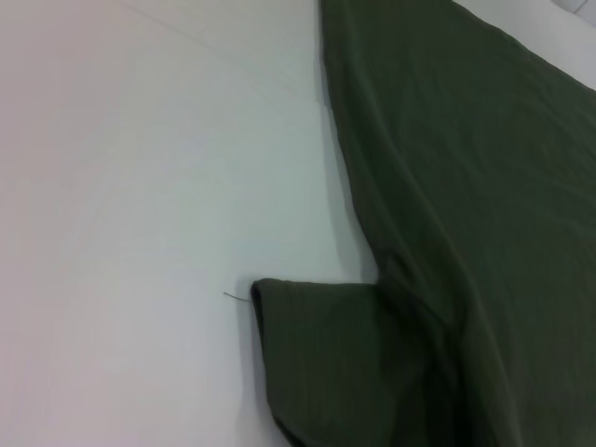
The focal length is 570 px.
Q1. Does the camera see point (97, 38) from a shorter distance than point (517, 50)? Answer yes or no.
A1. yes

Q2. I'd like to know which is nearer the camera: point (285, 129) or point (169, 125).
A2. point (169, 125)

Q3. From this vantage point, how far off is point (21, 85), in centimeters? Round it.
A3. 23 centimetres

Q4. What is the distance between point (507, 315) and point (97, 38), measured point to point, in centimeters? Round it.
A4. 25 centimetres

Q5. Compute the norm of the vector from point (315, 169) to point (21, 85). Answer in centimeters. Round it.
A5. 14 centimetres

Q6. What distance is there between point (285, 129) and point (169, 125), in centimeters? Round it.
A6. 7 centimetres

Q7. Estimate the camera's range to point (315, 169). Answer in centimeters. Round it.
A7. 30 centimetres

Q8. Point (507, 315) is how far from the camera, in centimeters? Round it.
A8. 31 centimetres

